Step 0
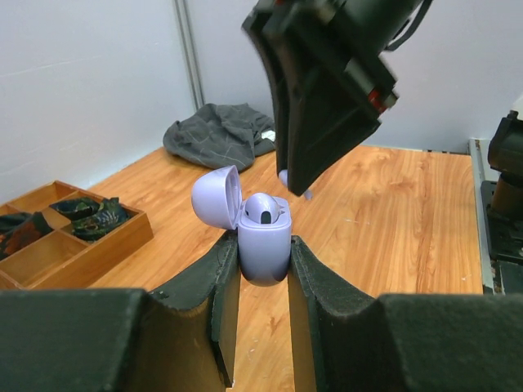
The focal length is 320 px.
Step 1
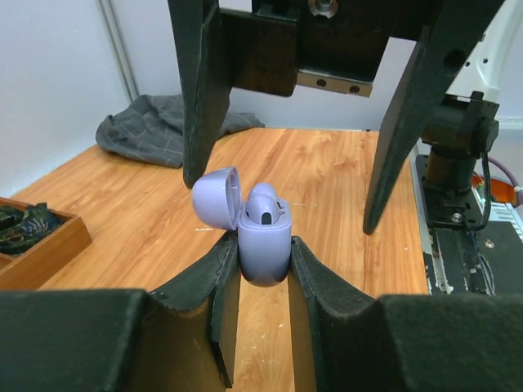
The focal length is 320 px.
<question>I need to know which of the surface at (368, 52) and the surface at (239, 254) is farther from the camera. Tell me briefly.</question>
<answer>The surface at (368, 52).</answer>
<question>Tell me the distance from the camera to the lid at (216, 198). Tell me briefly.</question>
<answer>The camera is 113 mm from the lid at (216, 198).</answer>
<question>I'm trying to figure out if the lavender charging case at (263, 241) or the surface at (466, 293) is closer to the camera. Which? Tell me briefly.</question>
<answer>That's the lavender charging case at (263, 241).</answer>
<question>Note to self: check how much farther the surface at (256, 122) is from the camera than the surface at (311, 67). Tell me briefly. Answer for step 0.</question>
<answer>It's 598 mm farther away.</answer>
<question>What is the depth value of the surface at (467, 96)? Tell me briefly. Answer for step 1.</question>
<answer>It's about 391 mm away.</answer>
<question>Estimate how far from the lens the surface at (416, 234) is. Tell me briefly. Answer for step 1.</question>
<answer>Maybe 420 mm.</answer>
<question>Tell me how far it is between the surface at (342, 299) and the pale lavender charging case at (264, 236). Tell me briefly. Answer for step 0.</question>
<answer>Approximately 42 mm.</answer>
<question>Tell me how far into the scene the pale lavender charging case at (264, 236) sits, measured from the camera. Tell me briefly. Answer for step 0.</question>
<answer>Roughly 111 mm.</answer>
